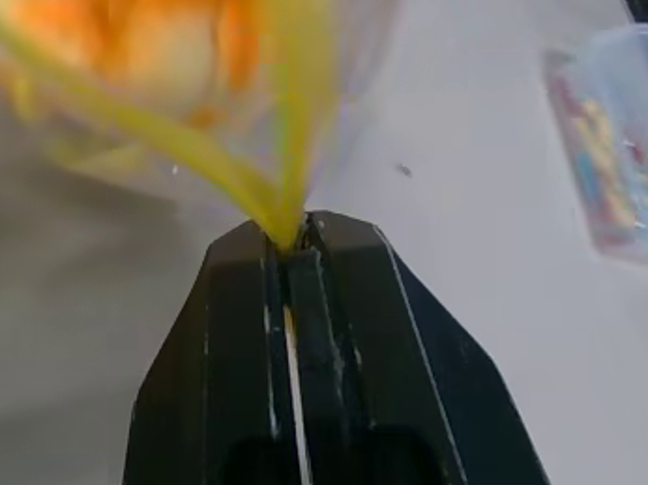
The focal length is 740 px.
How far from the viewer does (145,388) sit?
7.0 centimetres

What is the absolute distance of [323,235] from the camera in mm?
89

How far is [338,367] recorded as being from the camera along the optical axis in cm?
7.2

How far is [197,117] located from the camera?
0.112m

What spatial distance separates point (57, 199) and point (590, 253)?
0.281m

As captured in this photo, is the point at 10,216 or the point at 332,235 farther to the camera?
the point at 10,216

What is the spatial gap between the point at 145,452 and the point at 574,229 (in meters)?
0.311

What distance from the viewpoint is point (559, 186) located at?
0.352 metres

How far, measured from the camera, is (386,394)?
0.223 feet

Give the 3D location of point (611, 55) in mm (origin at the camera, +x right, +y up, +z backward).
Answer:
(140, 93, -374)

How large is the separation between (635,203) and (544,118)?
0.204 feet

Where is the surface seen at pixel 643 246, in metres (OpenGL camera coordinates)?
(0.148, -0.001, -0.367)

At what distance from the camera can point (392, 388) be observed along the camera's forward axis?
0.068 m

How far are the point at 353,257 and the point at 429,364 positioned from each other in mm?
17

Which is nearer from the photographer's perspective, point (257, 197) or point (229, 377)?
point (229, 377)

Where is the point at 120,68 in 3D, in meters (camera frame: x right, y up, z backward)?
(-0.033, 0.028, -0.115)

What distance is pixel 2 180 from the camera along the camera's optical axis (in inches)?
4.88

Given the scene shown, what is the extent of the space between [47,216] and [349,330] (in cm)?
7.8

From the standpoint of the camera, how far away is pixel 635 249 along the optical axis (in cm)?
37.0
